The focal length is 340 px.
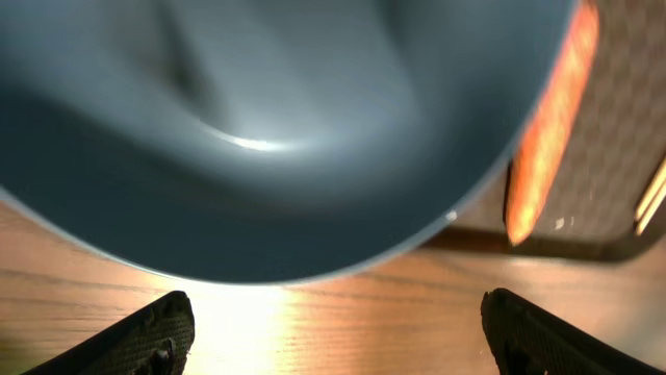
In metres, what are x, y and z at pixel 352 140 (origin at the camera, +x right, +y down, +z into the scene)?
(0.008, -0.023, 0.165)

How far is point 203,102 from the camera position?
0.143 m

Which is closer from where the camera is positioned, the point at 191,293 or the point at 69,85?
the point at 69,85

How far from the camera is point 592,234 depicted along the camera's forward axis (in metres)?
0.253

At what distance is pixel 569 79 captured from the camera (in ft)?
0.525

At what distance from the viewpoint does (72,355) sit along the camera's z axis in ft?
0.203

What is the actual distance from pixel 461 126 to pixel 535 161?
67 millimetres

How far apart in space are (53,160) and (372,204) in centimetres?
11.8

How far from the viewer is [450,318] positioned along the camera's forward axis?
0.250m

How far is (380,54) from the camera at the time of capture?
15.4 centimetres

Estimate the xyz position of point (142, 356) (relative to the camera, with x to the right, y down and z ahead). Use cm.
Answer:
(-4.5, 3.9, 7.8)

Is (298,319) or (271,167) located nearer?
(271,167)

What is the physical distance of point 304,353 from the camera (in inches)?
8.74

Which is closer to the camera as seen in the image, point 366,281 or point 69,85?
point 69,85

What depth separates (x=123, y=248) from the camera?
4.39 inches

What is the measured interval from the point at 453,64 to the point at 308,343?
18.5 centimetres

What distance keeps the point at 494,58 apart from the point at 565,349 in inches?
4.63

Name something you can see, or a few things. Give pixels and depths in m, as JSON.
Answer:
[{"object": "large dark blue round dish", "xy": [281, 124], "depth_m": 0.156}]
